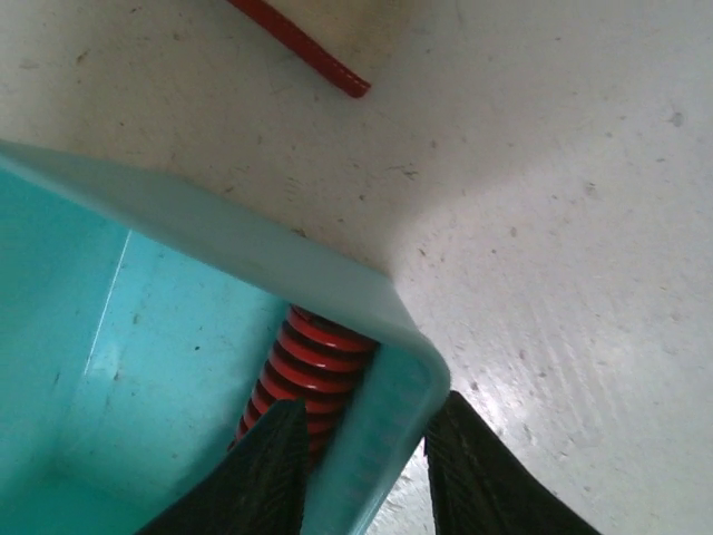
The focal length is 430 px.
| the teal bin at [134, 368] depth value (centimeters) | 15.8 |
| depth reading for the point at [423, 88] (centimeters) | 13.4 |
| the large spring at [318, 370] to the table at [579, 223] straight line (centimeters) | 9.5 |
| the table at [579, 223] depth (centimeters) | 13.9 |
